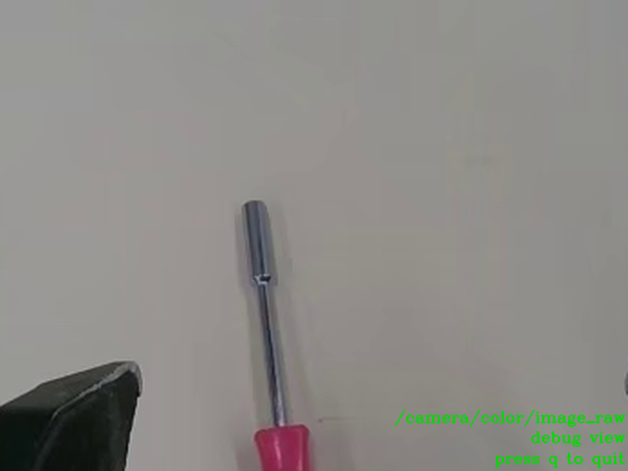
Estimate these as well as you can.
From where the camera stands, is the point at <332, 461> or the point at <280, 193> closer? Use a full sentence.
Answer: In the comparison between the point at <332, 461> and the point at <280, 193>, the closer to the camera is the point at <332, 461>.
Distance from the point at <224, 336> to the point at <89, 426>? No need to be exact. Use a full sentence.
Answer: The real-world distance between the point at <89, 426> and the point at <224, 336> is approximately 17 cm.
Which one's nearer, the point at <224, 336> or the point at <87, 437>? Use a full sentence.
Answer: Of the point at <224, 336> and the point at <87, 437>, the lower depth value goes to the point at <87, 437>.
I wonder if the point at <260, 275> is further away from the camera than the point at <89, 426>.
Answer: Yes.
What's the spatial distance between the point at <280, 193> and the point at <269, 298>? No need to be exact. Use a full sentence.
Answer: Measured point to point, the point at <280, 193> and the point at <269, 298> are 5 cm apart.
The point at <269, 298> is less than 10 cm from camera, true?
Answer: No.
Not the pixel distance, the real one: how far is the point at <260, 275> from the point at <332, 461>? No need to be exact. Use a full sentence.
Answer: The distance separating the point at <260, 275> and the point at <332, 461> is roughly 7 cm.
